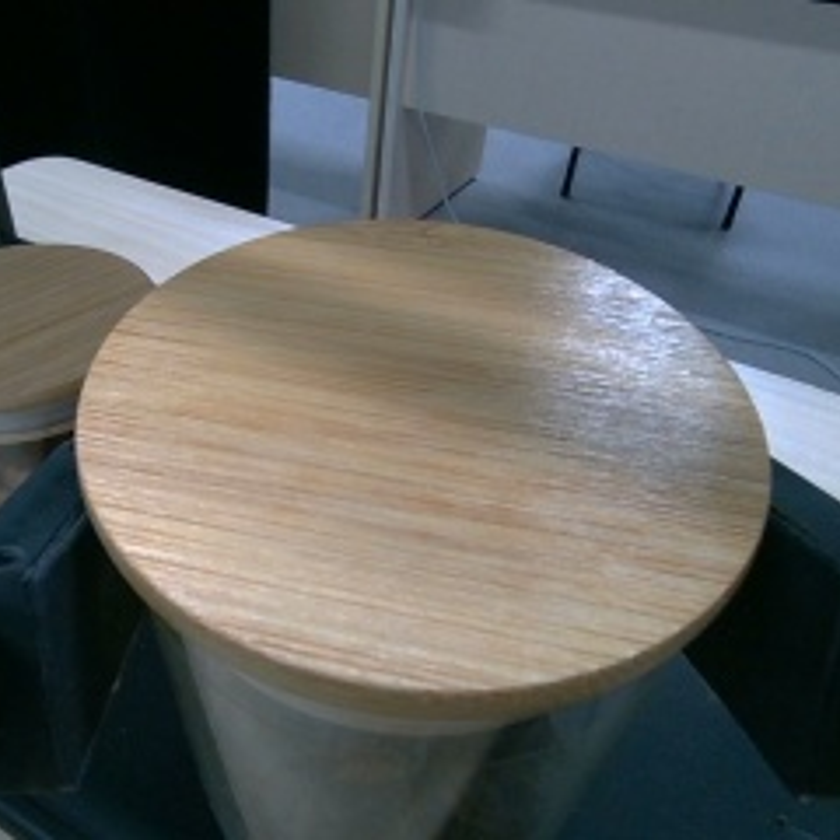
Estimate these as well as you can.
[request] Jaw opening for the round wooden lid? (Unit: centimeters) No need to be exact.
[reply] roughly 5 cm
